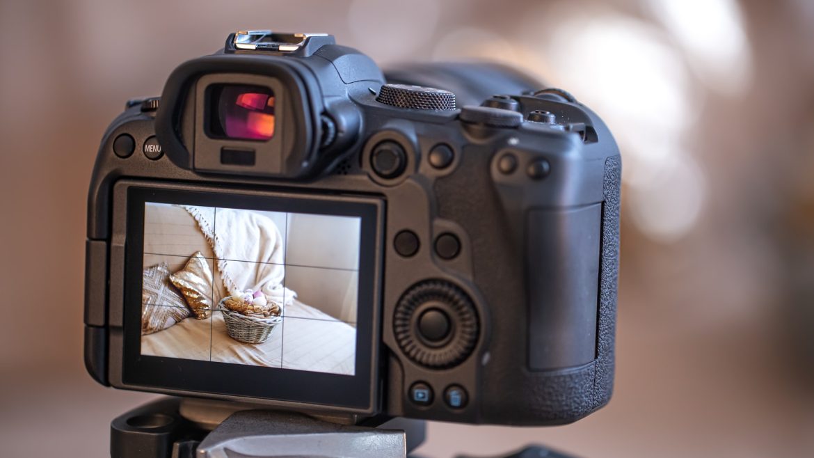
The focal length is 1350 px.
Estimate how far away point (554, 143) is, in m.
0.333
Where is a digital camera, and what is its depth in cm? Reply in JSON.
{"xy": [357, 239], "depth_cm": 33.5}
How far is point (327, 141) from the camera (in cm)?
32.7
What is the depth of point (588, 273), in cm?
34.0
